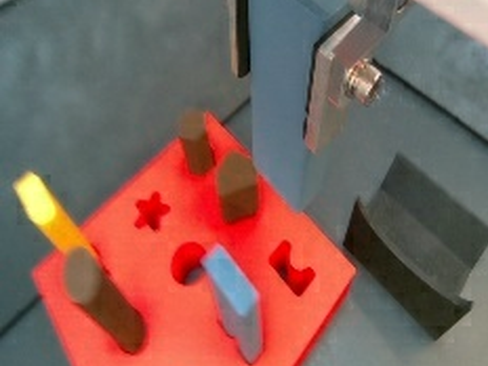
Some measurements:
### If the arm must stay on the far side of the brown hexagonal peg near <236, 175> from the yellow two-legged block near <43, 207>, which side of the brown hexagonal peg near <236, 175> should it be on, right or left?
(A) left
(B) right
B

### If I tell you to grab whichever is farther right in the image, which do you take, the yellow two-legged block near <43, 207> or the brown hexagonal peg near <236, 175>?
(A) the yellow two-legged block
(B) the brown hexagonal peg
B

